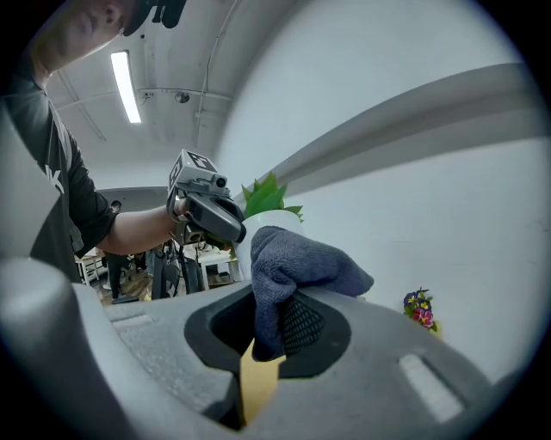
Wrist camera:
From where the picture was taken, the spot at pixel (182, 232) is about 18.9 centimetres away.
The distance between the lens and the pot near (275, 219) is 14.1 centimetres.
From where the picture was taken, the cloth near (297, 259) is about 7.8 centimetres away.
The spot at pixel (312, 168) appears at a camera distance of 69.7 centimetres.
